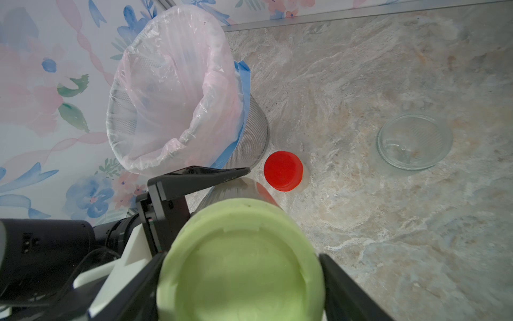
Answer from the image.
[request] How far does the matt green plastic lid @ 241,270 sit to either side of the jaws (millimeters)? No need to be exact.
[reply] Left by 2 millimeters
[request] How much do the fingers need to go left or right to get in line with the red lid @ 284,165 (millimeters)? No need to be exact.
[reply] Right by 69 millimeters
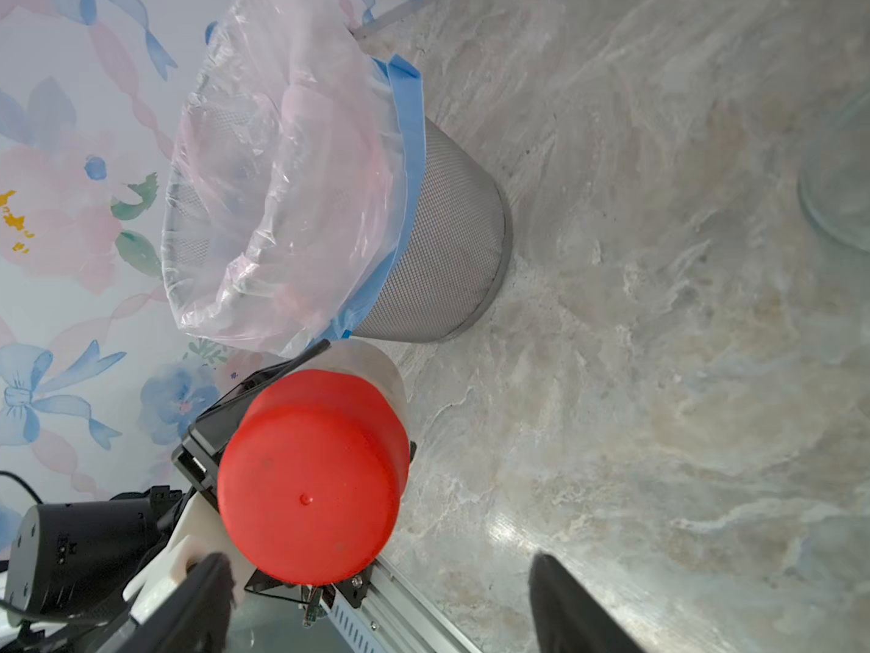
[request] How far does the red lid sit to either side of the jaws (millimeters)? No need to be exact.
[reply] Left by 23 millimeters
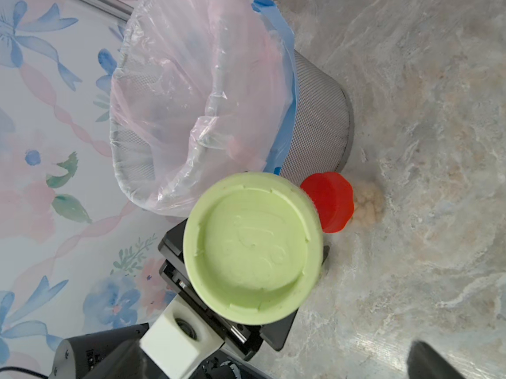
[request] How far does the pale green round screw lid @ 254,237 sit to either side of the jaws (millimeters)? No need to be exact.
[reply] Left by 15 millimeters
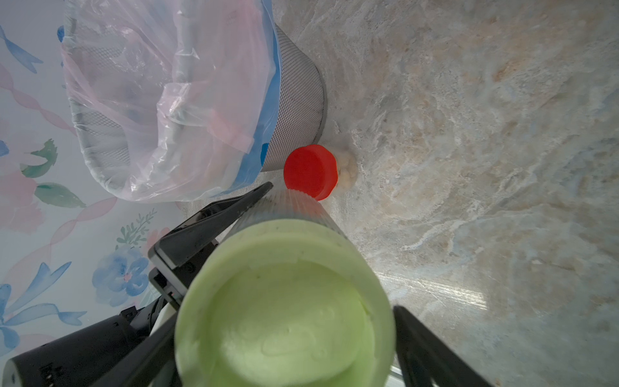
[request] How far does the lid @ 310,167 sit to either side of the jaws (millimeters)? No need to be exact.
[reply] Right by 16 millimeters
